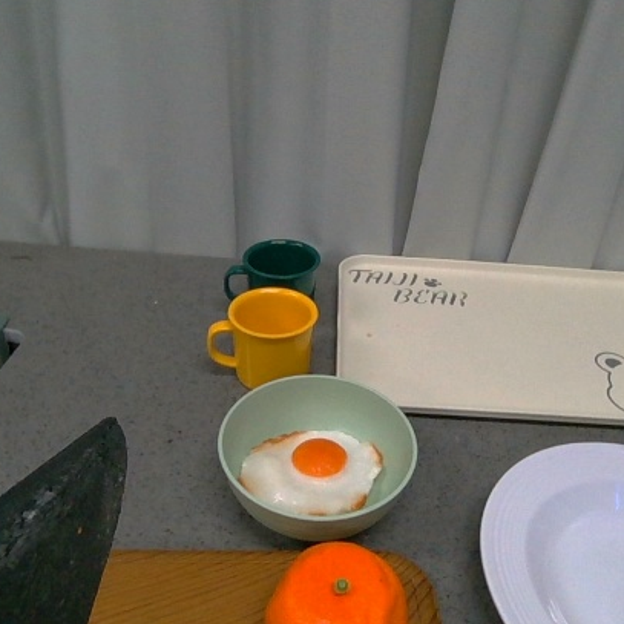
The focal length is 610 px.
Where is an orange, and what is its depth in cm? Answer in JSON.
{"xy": [336, 610], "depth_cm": 29.5}
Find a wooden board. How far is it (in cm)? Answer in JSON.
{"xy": [175, 620], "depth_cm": 34.3}
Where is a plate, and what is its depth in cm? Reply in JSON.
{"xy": [577, 577], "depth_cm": 39.0}
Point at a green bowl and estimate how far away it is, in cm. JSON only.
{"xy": [312, 400], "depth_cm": 46.5}
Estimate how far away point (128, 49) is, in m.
0.62
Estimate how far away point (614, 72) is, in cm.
59.4
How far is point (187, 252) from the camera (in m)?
0.75
